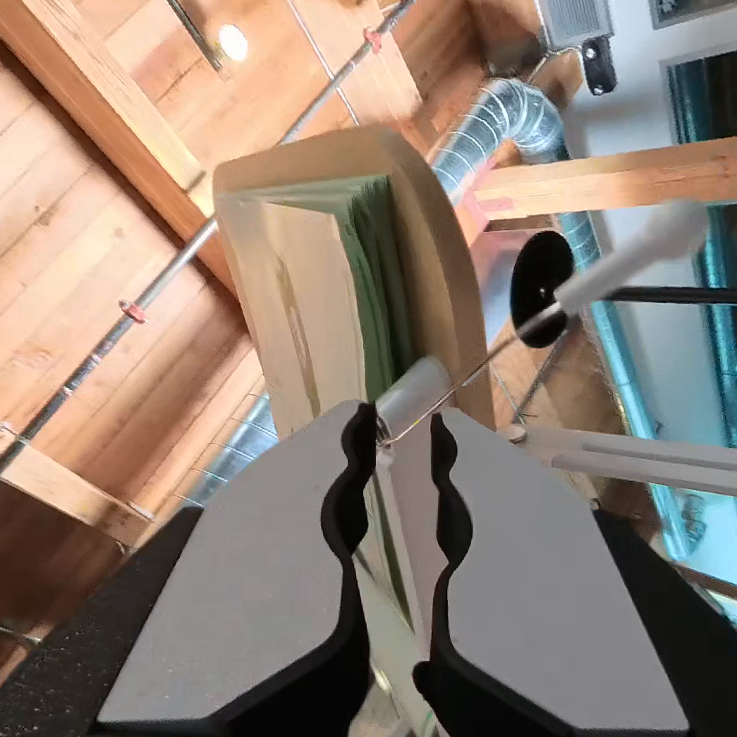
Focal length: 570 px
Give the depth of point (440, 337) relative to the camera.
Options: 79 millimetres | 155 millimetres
155 millimetres
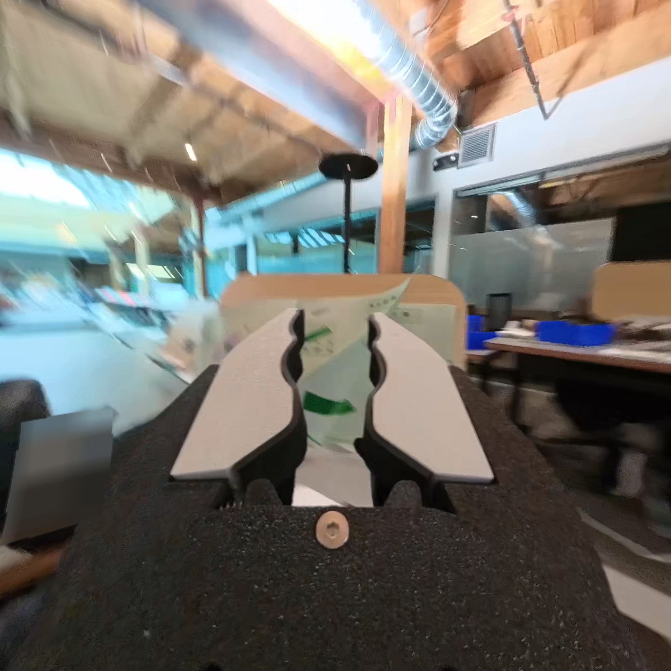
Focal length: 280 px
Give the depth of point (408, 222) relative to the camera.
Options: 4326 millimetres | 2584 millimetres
4326 millimetres
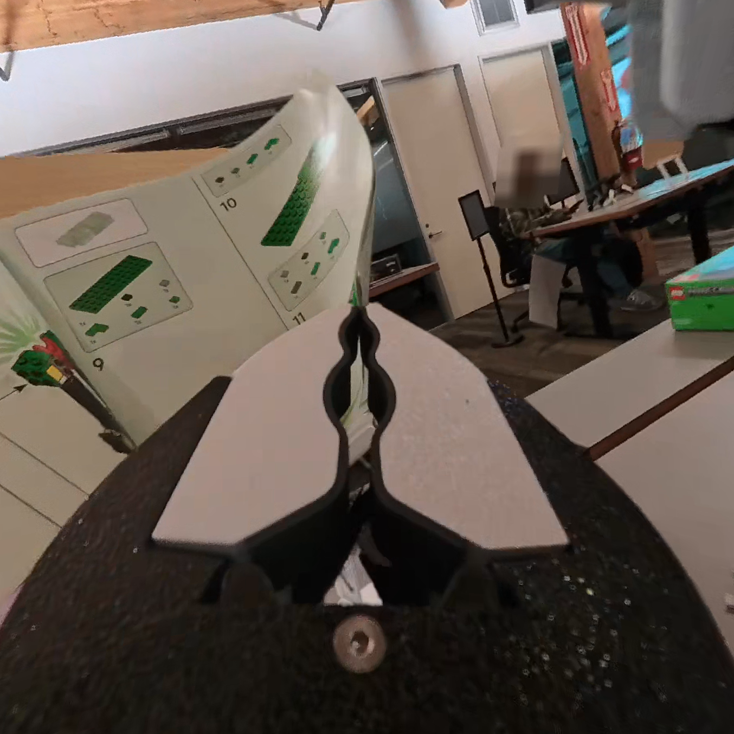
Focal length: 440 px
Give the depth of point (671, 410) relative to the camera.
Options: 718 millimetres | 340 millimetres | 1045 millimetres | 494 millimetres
494 millimetres
